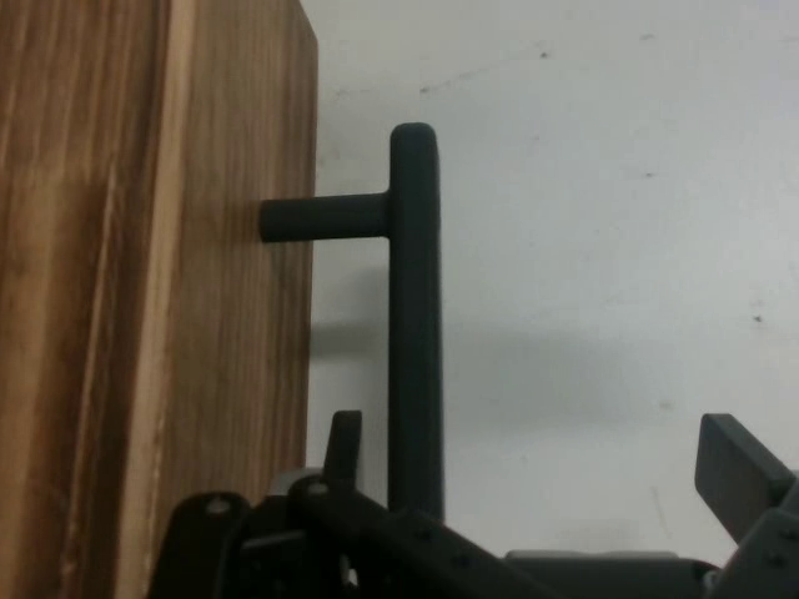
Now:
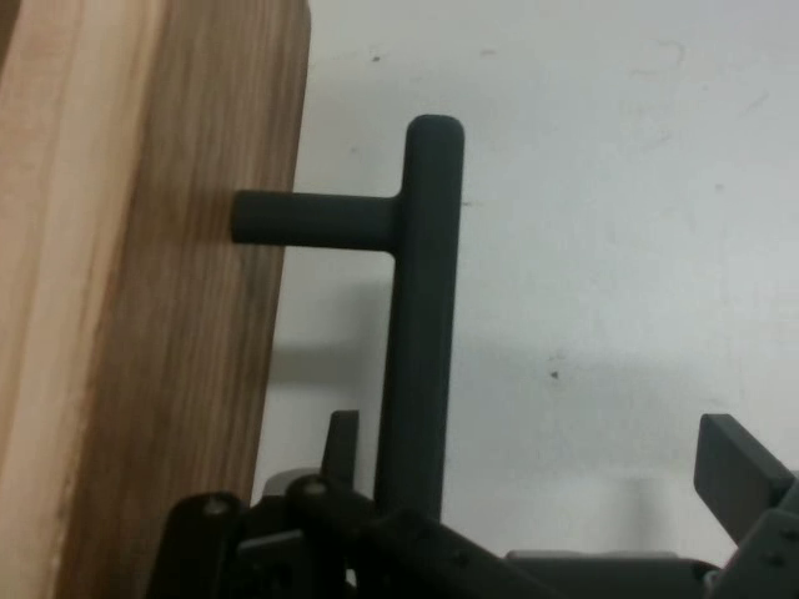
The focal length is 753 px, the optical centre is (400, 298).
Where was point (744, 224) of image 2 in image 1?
out of view
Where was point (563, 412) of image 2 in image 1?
[772, 346]
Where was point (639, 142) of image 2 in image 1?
out of view
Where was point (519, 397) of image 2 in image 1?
[728, 337]
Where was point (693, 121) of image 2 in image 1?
out of view
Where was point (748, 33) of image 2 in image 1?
out of view
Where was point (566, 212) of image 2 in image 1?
[747, 166]
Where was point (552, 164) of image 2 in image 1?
[727, 123]
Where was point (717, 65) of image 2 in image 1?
out of view
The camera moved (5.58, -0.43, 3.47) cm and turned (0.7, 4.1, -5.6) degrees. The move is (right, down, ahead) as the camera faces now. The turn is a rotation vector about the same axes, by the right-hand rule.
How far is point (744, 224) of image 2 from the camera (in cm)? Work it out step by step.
Same point in image 1: out of view, so can't triangulate
Depth ≈ 25.0 cm
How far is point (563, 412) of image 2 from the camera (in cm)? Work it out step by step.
Same point in image 1: (772, 346)
Lens distortion: small
With the camera's turn undone = (772, 346) rotated by (-0.7, -4.1, 5.6) degrees = (701, 386)
Shift in x = 701 − 563 = 138 px
Pixels from centre = 701 − 400 = 301 px
Depth = (focal length × move right − pixels from centre × move ahead) ÷ shift = (753 × 5.58 − 301 × 3.47) ÷ 138 = (4201.74 − 1044.47) ÷ 138 = 3157.27 ÷ 138 = 22.9 cm
